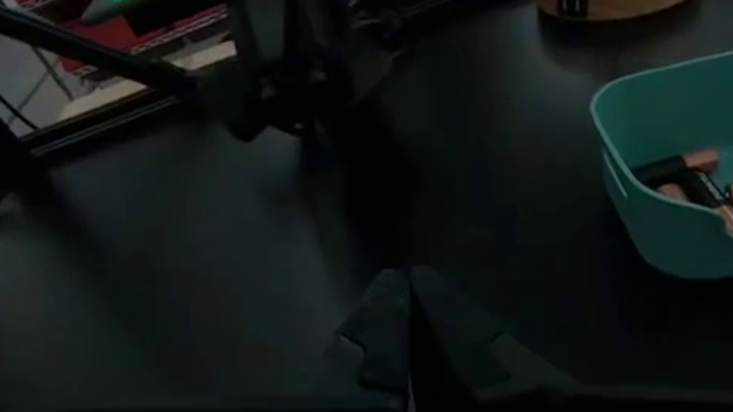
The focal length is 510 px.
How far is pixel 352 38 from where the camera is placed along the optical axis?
13.22 inches

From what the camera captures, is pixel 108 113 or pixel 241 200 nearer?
pixel 241 200

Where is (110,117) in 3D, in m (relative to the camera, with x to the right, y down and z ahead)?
(-0.279, -0.096, 0.540)

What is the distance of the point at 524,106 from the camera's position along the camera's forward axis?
0.380 meters

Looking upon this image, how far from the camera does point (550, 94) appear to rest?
382 mm

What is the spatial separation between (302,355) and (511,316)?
10.9cm

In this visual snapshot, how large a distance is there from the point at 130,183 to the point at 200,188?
0.276ft

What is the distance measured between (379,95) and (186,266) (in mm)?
219

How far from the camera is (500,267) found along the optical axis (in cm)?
27.8

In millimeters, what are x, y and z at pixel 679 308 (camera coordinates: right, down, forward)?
(142, 47, 235)

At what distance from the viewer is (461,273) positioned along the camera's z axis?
28.2 cm

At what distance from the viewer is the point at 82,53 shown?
477 millimetres

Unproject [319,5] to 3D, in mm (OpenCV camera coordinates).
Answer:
(-25, -104, 262)

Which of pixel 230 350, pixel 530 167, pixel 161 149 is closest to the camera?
pixel 230 350

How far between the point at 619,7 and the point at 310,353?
1.230 feet

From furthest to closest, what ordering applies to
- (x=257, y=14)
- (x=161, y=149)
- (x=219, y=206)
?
(x=161, y=149), (x=219, y=206), (x=257, y=14)

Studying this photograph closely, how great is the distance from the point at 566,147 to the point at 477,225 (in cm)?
8.6

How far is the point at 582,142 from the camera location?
13.16 inches

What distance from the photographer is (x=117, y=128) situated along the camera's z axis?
528 mm

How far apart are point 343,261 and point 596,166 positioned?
0.165 metres

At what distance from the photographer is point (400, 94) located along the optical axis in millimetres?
442

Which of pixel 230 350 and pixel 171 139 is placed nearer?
pixel 230 350

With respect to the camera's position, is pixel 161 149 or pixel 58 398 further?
pixel 161 149
